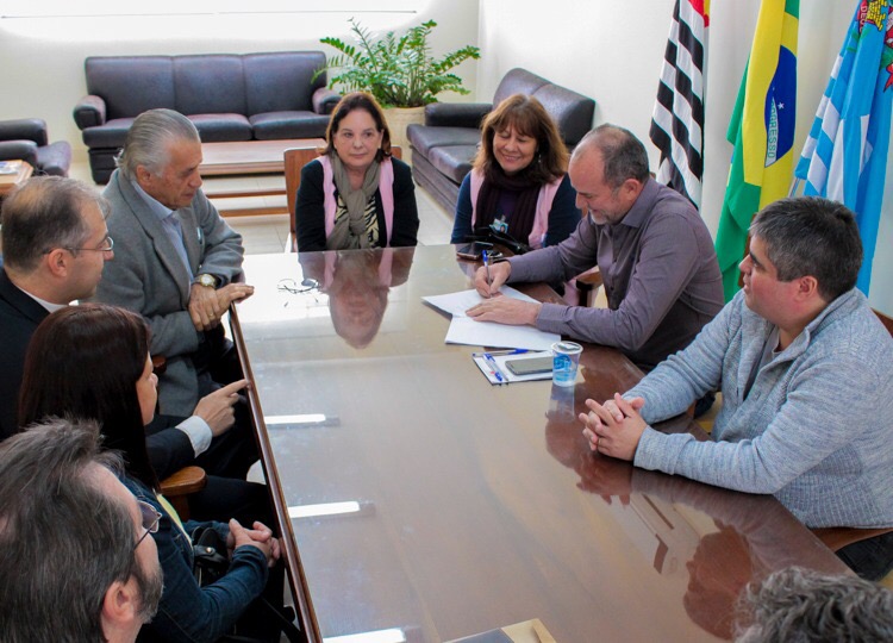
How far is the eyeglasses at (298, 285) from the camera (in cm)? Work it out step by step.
Edges: (277, 286), (320, 286)
Actual size across the view ≈ 14.0 cm
Apparent size = 320 − 277 = 43 px
Focal length ≈ 820 px
Depth = focal length × actual size ÷ apparent size = 820 × 14.0 ÷ 43 = 267.0 cm
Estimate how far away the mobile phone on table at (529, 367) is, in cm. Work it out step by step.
Edges: (506, 368), (552, 364)
Actual size across the view ≈ 11.6 cm
Apparent size = √((552 − 506)² + (368 − 364)²) = 46 px
Depth = focal length × actual size ÷ apparent size = 820 × 11.6 ÷ 46 = 206.8 cm
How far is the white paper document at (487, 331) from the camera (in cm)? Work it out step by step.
Edges: (423, 297), (560, 340)
Actual size across the view ≈ 39.3 cm
Apparent size = √((560 − 423)² + (340 − 297)²) = 144 px
Depth = focal length × actual size ÷ apparent size = 820 × 39.3 ÷ 144 = 223.8 cm
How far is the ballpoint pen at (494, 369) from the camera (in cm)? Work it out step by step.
Edges: (492, 354), (492, 385)
Actual size across the view ≈ 7.7 cm
Apparent size = 385 − 354 = 31 px
Depth = focal length × actual size ÷ apparent size = 820 × 7.7 ÷ 31 = 203.7 cm
